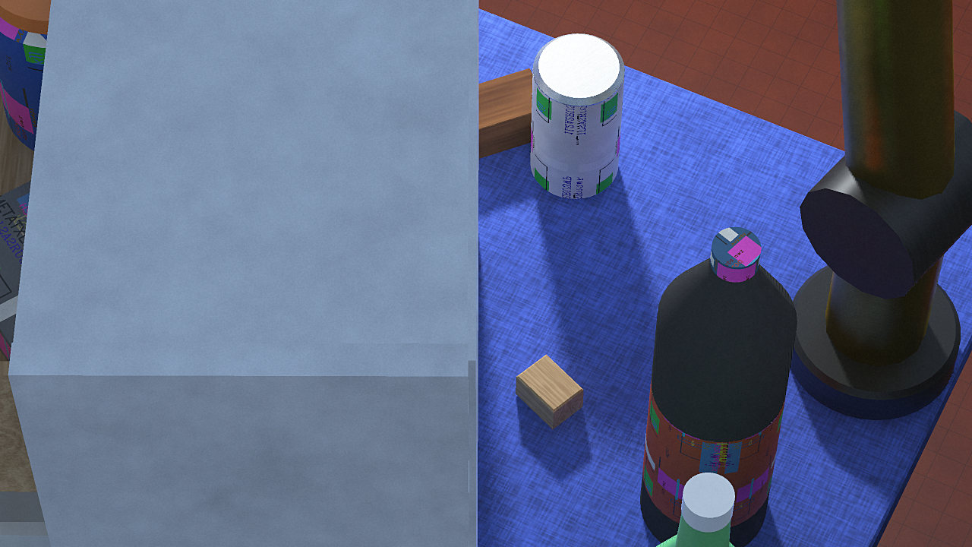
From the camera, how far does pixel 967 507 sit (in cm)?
276.0

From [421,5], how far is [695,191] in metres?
0.749

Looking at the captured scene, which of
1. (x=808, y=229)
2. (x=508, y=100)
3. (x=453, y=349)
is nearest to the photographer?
(x=453, y=349)

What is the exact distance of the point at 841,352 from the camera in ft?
6.681

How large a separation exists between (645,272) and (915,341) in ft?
0.696

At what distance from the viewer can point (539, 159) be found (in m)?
2.131

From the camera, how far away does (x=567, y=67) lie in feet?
6.790

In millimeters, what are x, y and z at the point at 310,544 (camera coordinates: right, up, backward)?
(-88, -135, -1444)

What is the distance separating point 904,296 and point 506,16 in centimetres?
120.4

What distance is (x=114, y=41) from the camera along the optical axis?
4.671 ft

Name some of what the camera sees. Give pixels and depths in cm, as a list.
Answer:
- can (576, 115): 206.5 cm
- block (549, 391): 203.0 cm

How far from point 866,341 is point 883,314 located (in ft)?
0.124

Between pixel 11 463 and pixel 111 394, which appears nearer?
pixel 111 394

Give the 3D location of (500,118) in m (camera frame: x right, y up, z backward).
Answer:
(0.010, 0.115, -2.150)

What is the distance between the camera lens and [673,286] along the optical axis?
1817 millimetres

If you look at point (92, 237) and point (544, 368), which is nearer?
point (92, 237)

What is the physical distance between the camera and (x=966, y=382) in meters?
2.839

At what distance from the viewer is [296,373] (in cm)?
131.4
